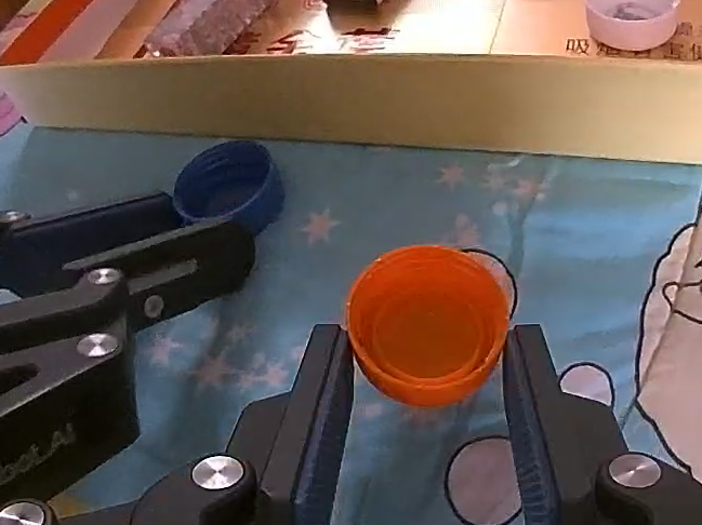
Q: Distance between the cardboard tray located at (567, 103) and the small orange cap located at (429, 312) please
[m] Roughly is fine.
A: ~0.06 m
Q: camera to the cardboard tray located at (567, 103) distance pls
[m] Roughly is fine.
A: ~0.16 m
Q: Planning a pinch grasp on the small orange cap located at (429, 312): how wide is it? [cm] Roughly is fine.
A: ~3 cm
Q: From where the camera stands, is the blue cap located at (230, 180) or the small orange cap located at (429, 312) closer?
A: The small orange cap
